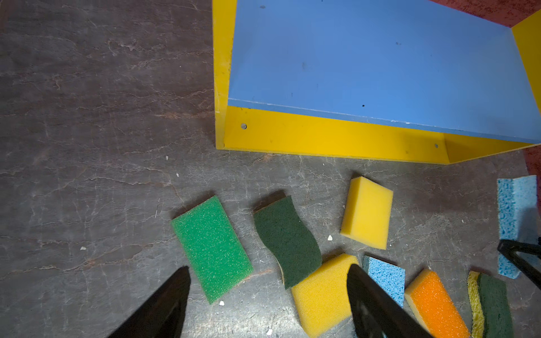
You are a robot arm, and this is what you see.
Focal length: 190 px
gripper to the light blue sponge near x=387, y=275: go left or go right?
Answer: right
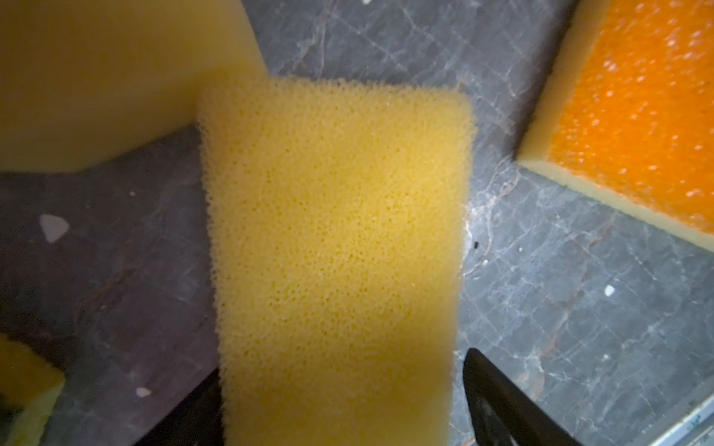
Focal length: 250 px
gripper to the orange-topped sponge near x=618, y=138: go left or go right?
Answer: right
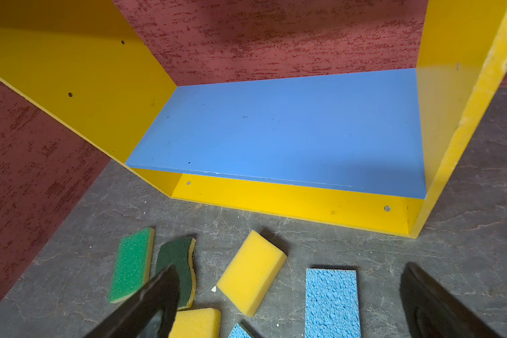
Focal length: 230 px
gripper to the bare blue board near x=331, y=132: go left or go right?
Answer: right
